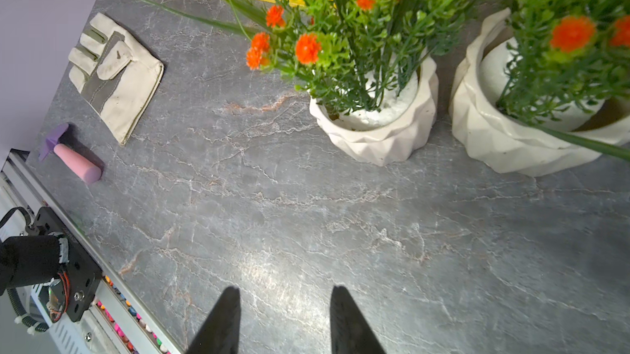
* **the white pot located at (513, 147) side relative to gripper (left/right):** right
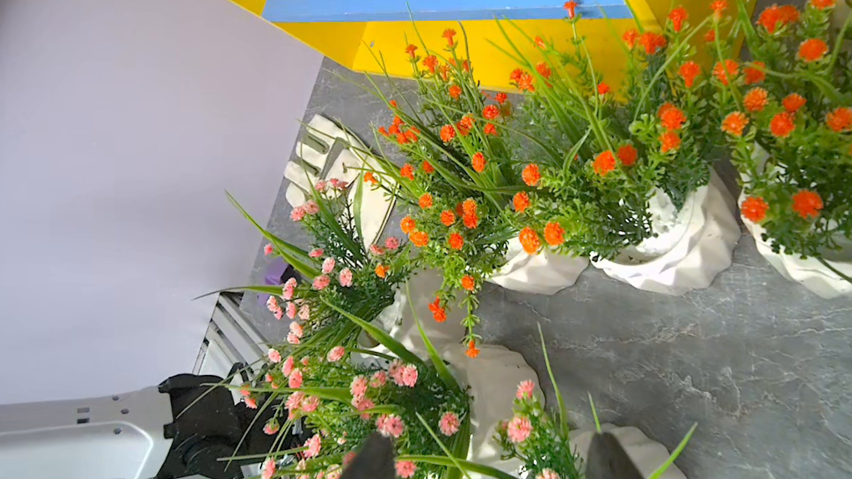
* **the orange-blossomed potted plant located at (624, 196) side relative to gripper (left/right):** right
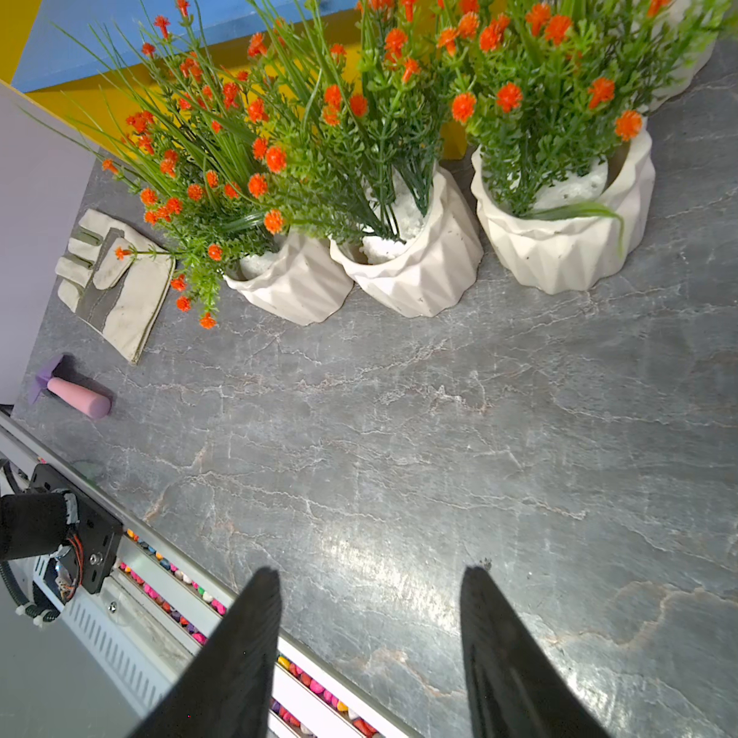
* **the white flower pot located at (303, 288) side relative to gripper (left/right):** left
